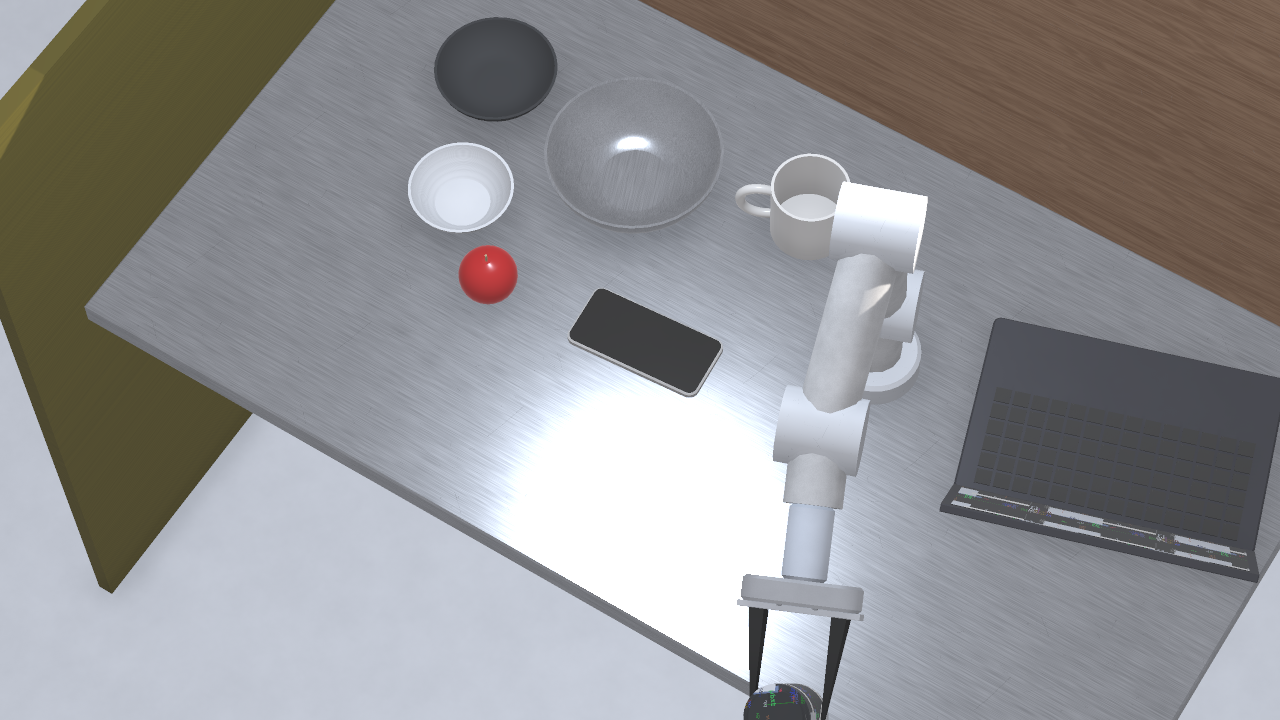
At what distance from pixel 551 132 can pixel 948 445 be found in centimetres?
52.9

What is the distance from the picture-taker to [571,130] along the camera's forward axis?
3503 mm

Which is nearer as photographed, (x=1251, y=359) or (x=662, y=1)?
(x=1251, y=359)

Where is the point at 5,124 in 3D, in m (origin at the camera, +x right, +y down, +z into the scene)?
(-0.638, -0.237, 3.359)

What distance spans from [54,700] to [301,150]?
930 mm

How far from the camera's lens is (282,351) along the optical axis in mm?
3416

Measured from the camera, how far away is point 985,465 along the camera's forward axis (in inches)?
130.82

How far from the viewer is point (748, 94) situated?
3.560 metres

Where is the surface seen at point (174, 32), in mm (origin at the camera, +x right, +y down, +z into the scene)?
(-500, -352, 3590)

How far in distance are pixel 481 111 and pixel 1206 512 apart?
0.874m

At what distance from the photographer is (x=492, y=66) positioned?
3.579 m

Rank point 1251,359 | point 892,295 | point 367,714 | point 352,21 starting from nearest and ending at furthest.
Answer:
1. point 892,295
2. point 1251,359
3. point 352,21
4. point 367,714

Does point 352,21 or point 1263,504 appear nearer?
point 1263,504

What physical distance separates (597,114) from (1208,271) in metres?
0.909

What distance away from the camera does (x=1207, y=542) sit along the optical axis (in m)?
3.260

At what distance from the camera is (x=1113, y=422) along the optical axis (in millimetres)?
3344

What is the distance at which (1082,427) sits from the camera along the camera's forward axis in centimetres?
334.3
